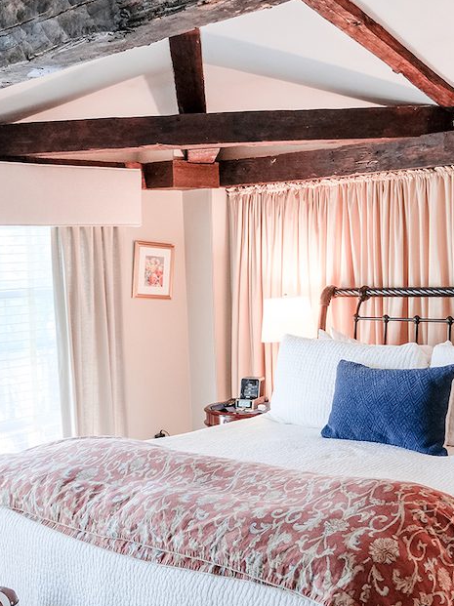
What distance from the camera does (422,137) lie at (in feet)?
13.7

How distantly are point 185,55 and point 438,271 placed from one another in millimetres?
1582

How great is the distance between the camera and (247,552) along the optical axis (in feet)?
7.26

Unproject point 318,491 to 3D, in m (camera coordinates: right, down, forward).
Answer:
(0.25, 0.52, 2.41)

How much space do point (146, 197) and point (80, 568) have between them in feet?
10.1

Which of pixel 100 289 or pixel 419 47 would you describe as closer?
pixel 419 47

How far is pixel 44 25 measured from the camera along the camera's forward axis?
220 cm

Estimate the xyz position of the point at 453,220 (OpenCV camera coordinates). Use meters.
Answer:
(1.09, -0.40, 4.20)

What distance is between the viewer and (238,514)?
235 centimetres

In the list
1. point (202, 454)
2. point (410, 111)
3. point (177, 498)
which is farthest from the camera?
point (410, 111)

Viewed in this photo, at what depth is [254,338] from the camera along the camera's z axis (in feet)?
17.3

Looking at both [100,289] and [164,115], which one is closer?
[164,115]

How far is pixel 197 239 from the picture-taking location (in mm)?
5482

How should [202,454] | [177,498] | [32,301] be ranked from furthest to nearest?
1. [32,301]
2. [202,454]
3. [177,498]

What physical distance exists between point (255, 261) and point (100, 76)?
4.97ft

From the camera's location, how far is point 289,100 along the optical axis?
14.6 ft

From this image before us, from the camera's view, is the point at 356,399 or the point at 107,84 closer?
the point at 356,399

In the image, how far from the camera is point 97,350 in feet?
16.8

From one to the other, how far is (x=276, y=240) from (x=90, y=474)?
8.25 ft

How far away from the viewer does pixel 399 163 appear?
4325mm

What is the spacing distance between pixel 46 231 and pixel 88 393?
0.94 meters

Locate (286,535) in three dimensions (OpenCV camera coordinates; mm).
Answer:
(151, 588, 2204)

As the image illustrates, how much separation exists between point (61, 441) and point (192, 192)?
249 cm
